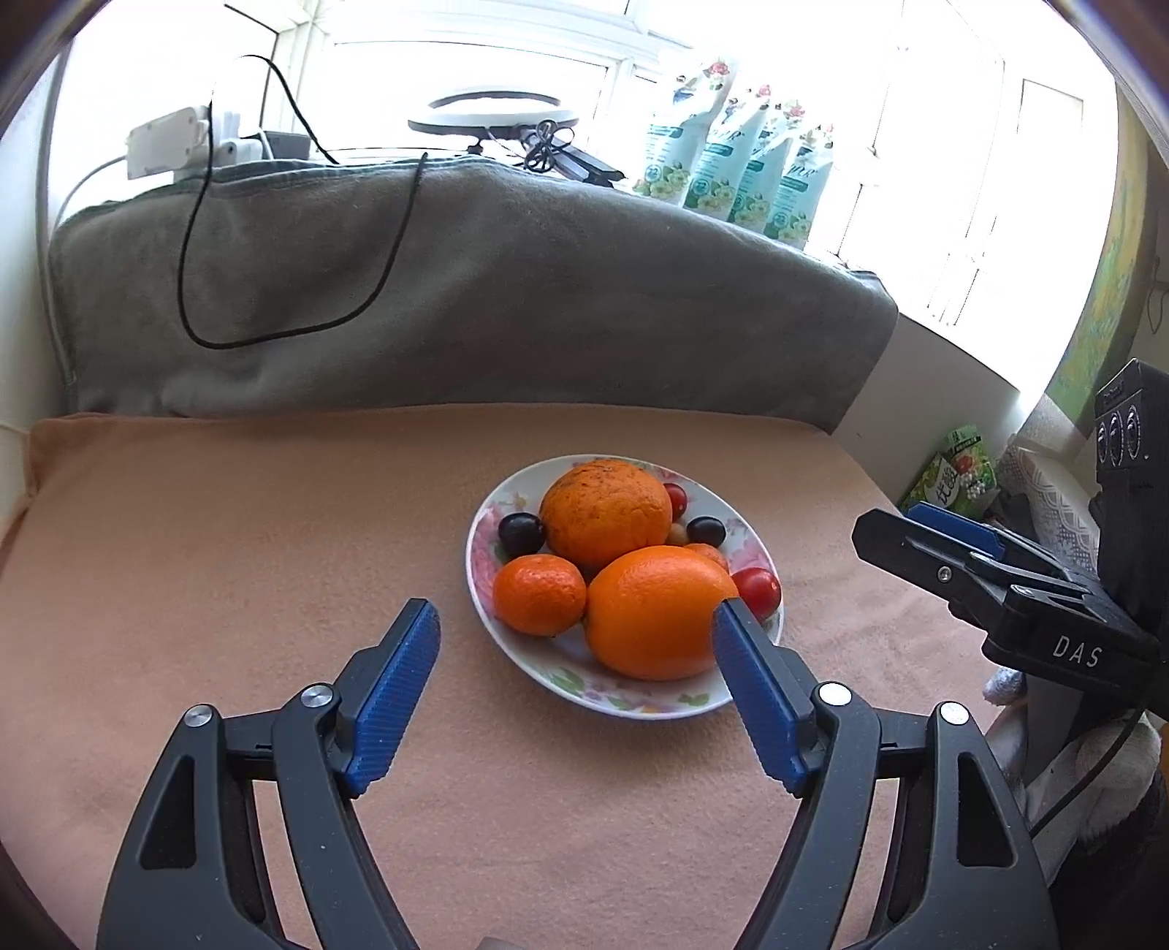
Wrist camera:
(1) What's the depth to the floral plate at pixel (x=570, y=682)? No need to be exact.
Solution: About 183 mm
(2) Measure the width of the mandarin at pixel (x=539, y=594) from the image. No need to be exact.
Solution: About 42 mm
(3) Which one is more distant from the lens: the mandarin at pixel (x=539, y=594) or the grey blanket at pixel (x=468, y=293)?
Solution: The grey blanket
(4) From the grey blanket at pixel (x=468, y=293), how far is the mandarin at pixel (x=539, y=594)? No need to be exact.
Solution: About 199 mm
